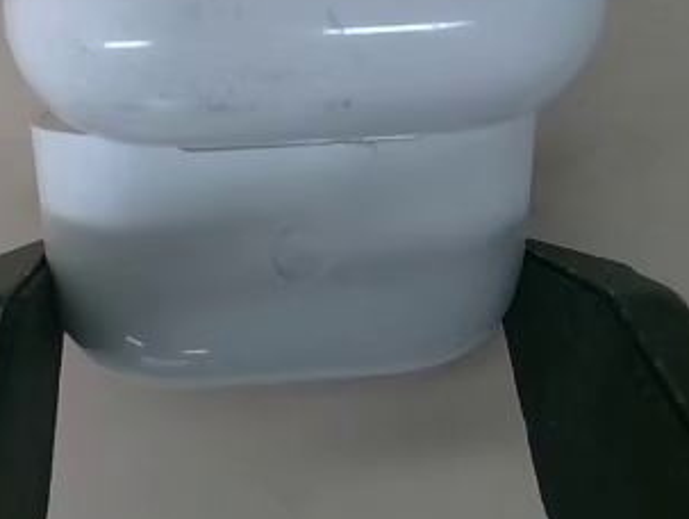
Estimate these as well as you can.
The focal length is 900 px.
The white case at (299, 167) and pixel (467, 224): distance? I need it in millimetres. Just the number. 17
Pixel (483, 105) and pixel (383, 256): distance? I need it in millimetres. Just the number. 18
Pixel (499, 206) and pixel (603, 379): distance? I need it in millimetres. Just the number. 18
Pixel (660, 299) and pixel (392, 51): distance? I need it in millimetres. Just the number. 32
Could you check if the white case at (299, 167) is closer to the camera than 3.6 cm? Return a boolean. false
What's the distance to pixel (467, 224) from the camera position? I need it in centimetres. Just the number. 8.8
